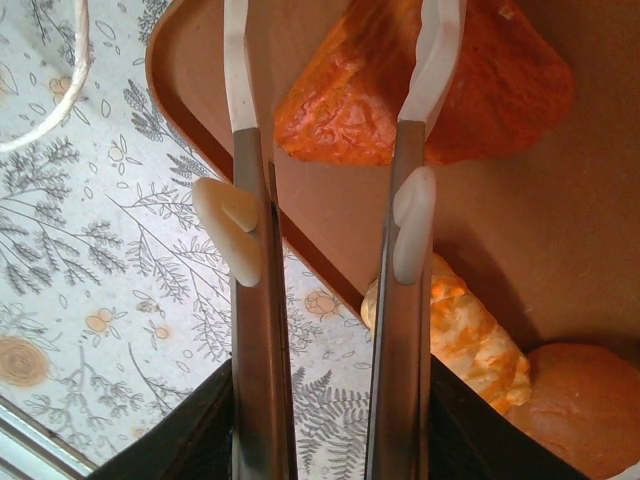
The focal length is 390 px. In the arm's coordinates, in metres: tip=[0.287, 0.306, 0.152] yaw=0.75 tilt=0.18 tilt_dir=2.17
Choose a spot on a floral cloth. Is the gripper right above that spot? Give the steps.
Floral cloth: at (114, 277)
Where the gripper would land: (320, 230)
Gap right in the image ≈ -0.128 m
Gap up in the image ≈ -0.028 m
Image right, in the arm's axes = (cos(yaw), sin(yaw)) = (cos(0.75), sin(0.75)) = (0.732, 0.682)
Image up, in the arm's axes = (-sin(yaw), cos(yaw)) = (-0.682, 0.732)
Move = gap right * image right + gap up * image up = -0.128 * (0.732, 0.682) + (-0.028) * (-0.682, 0.732) = (-0.075, -0.108) m
New position = tip + move = (0.287, 0.306) + (-0.075, -0.108) = (0.212, 0.198) m
Distance to move = sqrt((-0.075)^2 + (-0.108)^2) = 0.131 m
Lined up (within 0.02 m)? 0.131 >= 0.02, so no
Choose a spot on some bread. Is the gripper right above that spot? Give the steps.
Bread: at (581, 412)
Where the gripper would land: (320, 230)
Gap right in the image ≈ 0.147 m
Gap up in the image ≈ -0.102 m
Image right, in the arm's axes = (cos(yaw), sin(yaw)) = (cos(0.75), sin(0.75)) = (0.732, 0.682)
Image up, in the arm's axes = (-sin(yaw), cos(yaw)) = (-0.682, 0.732)
Move = gap right * image right + gap up * image up = 0.147 * (0.732, 0.682) + (-0.102) * (-0.682, 0.732) = (0.177, 0.026) m
New position = tip + move = (0.287, 0.306) + (0.177, 0.026) = (0.464, 0.332) m
Distance to move = sqrt(0.177^2 + 0.026^2) = 0.179 m
Lined up (within 0.02 m)? 0.179 >= 0.02, so no
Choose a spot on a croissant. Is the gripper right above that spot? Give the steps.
Croissant: at (512, 85)
Where the gripper would land: (320, 230)
Gap right in the image ≈ 0.089 m
Gap up in the image ≈ 0.075 m
Image right, in the arm's axes = (cos(yaw), sin(yaw)) = (cos(0.75), sin(0.75)) = (0.732, 0.682)
Image up, in the arm's axes = (-sin(yaw), cos(yaw)) = (-0.682, 0.732)
Move = gap right * image right + gap up * image up = 0.089 * (0.732, 0.682) + 0.075 * (-0.682, 0.732) = (0.014, 0.116) m
New position = tip + move = (0.287, 0.306) + (0.014, 0.116) = (0.301, 0.422) m
Distance to move = sqrt(0.014^2 + 0.116^2) = 0.117 m
Lined up (within 0.02 m)? 0.117 >= 0.02, so no
